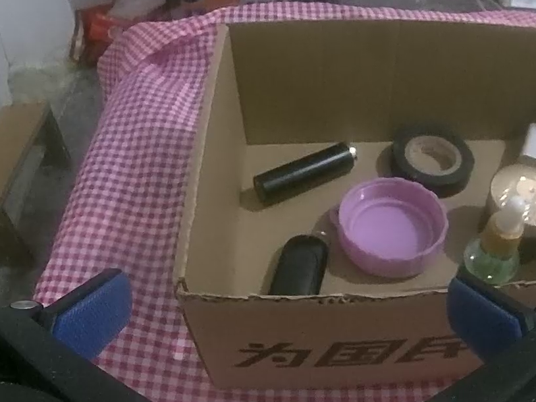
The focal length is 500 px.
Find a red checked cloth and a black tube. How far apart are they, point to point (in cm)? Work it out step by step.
Red checked cloth: pixel (130, 147), depth ≈ 39.5 cm
Black tube: pixel (305, 173), depth ≈ 35.3 cm
Offset in the image plane ≈ 14.4 cm
Depth offset = 39.5 − 35.3 = 4.2 cm
Straight-line distance = √(offset in the image plane² + depth offset²) = √(14.4² + 4.2²) = 15.0 cm
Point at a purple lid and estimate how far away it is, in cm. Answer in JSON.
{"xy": [390, 227], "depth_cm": 32.5}
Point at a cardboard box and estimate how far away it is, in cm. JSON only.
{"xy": [327, 345], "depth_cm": 20.7}
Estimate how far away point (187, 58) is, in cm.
49.2
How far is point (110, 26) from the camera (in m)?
1.284
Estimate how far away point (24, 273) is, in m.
0.838
